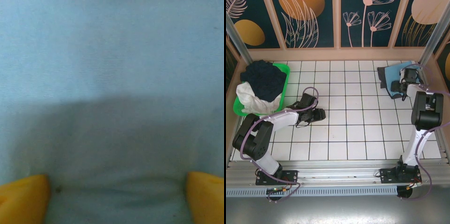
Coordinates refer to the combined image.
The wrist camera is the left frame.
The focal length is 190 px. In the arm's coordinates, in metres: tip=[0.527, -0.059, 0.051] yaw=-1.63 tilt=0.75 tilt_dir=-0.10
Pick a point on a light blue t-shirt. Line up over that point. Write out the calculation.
Light blue t-shirt: pixel (112, 70)
Going straight down, the gripper lands at: (116, 183)
Error right in the picture ≈ -0.001 m
Error up in the picture ≈ 0.052 m
Picture right, in the arm's axes = (cos(yaw), sin(yaw)) = (cos(-1.63), sin(-1.63)) = (-0.059, -0.998)
Picture up, in the arm's axes = (-sin(yaw), cos(yaw)) = (0.998, -0.059)
Move = error right × picture right + error up × picture up = -0.001 × (-0.059, -0.998) + 0.052 × (0.998, -0.059) = (0.052, -0.002) m
Target = tip + move = (0.527, -0.059) + (0.052, -0.002) = (0.579, -0.061) m
Distance to move = √(0.052² + (-0.002)²) = 0.052 m
Lined up before the move (within 0.02 m)? 0.052 ≥ 0.02, so no
